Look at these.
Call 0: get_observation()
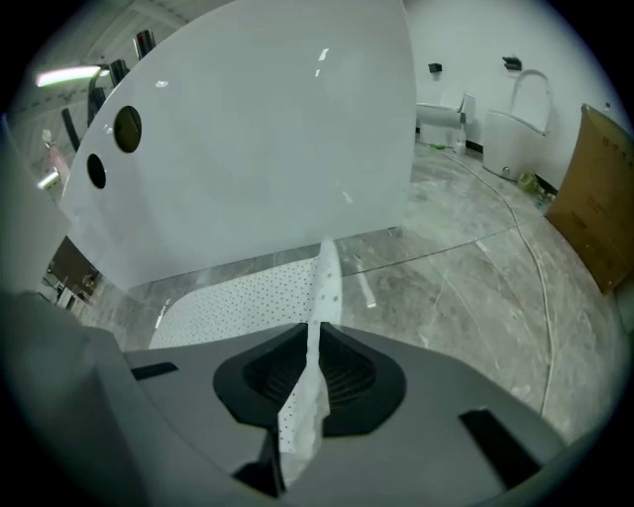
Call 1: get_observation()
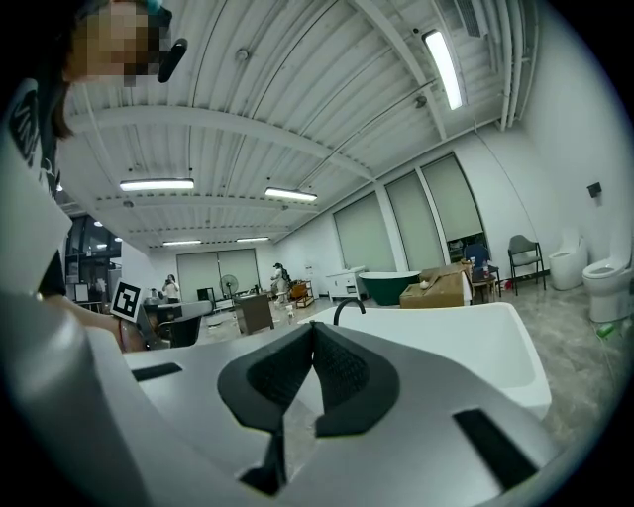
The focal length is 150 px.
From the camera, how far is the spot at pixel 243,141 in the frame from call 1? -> 68.8 inches.
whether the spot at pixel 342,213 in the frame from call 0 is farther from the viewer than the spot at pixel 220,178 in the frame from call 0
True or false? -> True.
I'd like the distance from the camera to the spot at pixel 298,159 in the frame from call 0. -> 10.7 inches.
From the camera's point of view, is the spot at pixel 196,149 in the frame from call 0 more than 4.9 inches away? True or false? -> True.
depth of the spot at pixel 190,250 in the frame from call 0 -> 15.3 inches.
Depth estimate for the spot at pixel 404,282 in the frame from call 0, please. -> 12.2 inches.
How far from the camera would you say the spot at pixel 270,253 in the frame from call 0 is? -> 17.1 inches.
